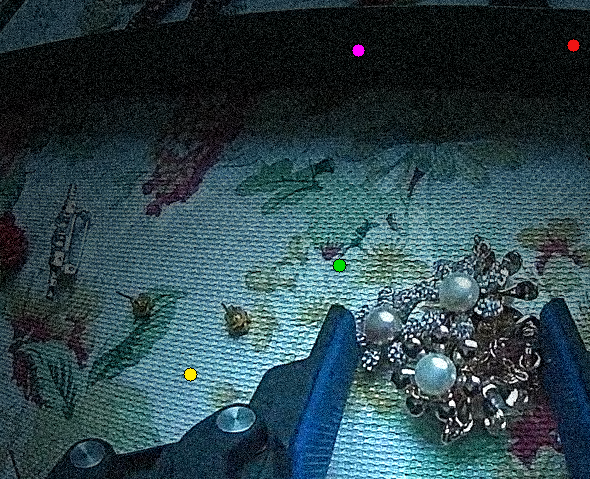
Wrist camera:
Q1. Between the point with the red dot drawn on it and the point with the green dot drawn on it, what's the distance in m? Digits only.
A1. 0.09

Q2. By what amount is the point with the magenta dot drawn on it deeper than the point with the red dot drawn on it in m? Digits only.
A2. 0.03

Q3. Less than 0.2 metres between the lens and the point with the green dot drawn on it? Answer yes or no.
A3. yes

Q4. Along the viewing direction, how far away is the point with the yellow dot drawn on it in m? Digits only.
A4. 0.14

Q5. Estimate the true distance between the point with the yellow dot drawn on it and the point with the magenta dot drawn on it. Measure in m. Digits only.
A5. 0.11

